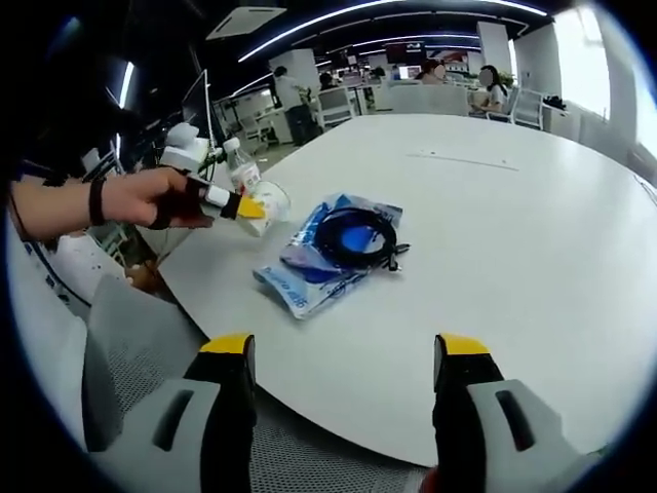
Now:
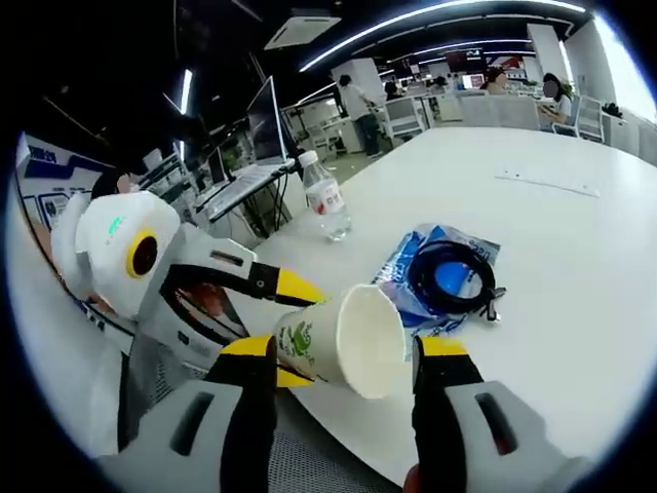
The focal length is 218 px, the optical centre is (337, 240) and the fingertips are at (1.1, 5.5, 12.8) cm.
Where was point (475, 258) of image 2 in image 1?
[379, 221]
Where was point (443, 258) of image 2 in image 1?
[350, 223]
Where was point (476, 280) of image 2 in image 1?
[380, 240]
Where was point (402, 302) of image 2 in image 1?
[310, 261]
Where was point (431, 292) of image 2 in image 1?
[335, 250]
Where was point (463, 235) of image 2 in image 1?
[368, 203]
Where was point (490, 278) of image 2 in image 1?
[392, 237]
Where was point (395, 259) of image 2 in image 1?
[306, 227]
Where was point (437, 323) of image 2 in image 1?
[344, 277]
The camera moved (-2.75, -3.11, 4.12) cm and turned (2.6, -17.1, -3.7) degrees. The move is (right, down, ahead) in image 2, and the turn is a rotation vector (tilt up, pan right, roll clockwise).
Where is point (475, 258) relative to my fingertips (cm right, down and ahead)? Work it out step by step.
Same point in image 1: (379, 221)
Lens distortion: too large to triangulate
Estimated depth ≈ 23.7 cm
Right of the camera ≈ 17.6 cm
Down from the camera ≈ 2.3 cm
From the fingertips = (right, down, depth) − fingertips = (17.6, 2.3, 23.7) − (1.1, 5.5, 12.8) = (16.5, -3.2, 10.9) cm
Would the fingertips close on that exact spot? no
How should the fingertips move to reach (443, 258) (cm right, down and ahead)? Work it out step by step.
Same point in image 1: (350, 223)
Lens distortion: too large to triangulate
Estimated depth ≈ 26.1 cm
Right of the camera ≈ 13.9 cm
Down from the camera ≈ 2.3 cm
From the fingertips = (right, down, depth) − fingertips = (13.9, 2.3, 26.1) − (1.1, 5.5, 12.8) = (12.8, -3.2, 13.3) cm
Would the fingertips close on that exact spot? no
